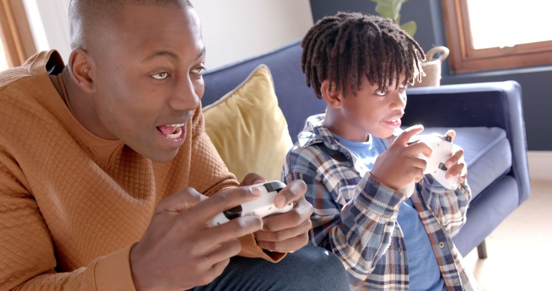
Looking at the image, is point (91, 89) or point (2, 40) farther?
point (2, 40)

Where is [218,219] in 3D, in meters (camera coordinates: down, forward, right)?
(0.11, 0.85, -0.08)

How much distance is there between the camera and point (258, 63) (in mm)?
2048

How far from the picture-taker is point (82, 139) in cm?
112

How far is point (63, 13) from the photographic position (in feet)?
6.85

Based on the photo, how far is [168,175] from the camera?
1.29 m

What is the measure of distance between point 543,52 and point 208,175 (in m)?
2.20

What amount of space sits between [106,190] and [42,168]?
0.41 feet

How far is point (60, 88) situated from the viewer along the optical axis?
3.80 ft

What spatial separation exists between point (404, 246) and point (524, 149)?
1.05m

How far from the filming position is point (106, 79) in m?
1.06

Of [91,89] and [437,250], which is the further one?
[437,250]

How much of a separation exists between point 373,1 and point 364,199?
2150mm

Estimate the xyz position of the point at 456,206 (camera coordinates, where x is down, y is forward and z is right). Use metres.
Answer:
(0.15, 1.48, 0.45)

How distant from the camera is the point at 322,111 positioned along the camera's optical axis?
2141mm

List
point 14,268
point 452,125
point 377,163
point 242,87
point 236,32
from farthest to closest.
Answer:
1. point 236,32
2. point 452,125
3. point 242,87
4. point 377,163
5. point 14,268

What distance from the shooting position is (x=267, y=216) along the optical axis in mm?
1005

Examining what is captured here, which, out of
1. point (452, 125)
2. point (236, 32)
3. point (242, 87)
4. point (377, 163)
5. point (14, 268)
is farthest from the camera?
point (236, 32)

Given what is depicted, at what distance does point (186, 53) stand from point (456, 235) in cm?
113

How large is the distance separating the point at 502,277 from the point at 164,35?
1.61m

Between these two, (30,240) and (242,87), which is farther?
(242,87)

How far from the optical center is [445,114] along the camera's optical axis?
226 cm

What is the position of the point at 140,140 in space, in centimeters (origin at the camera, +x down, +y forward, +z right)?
(-1, 109, -25)
